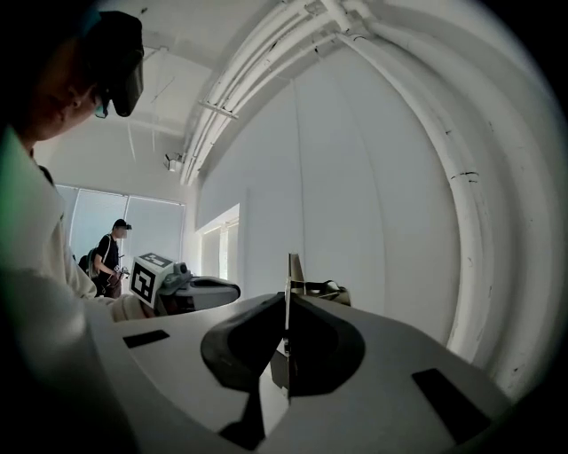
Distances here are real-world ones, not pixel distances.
[request] How long would a straight line from the spot at 180,138 to the spot at 351,124 be? Round it. Don't use digits.
[reply] Eleven feet.
[request] What's the z-distance of the spot at 180,138 from the camera? Round it. Don't use digits.
[reply] Seven feet.
[request] Any idea how far the spot at 200,257 is from the spot at 261,217? Round it. Don't use digits.
[reply] Eight feet.
[request] Farther one, the spot at 200,257 or the spot at 351,124?
[reply] The spot at 200,257.
[request] What's the camera depth reading for the spot at 216,183? Round it. Don't use digits.
[reply] Five feet.
[request] Please tell me whether the spot at 215,172 or the spot at 261,217 is farther from the camera.
[reply] The spot at 215,172.
[request] Please determine how far apart the spot at 215,172 and the spot at 216,183 are. Round it. Don't use digits.
[reply] One foot.
[request] Estimate how far from the lens the spot at 209,198 is. Round it. Don't use digits.
[reply] Six feet.
